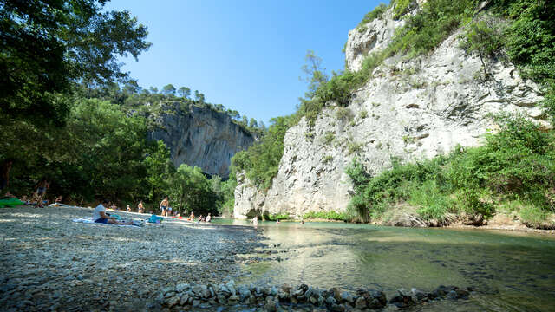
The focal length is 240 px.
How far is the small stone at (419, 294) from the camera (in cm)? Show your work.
Edges: (410, 294), (427, 294)
True size ≈ 25.4 cm
Apparent size = 427 − 410 = 17 px
Depth = focal length × true size ÷ apparent size = 240 × 25.4 ÷ 17 = 358.6 cm
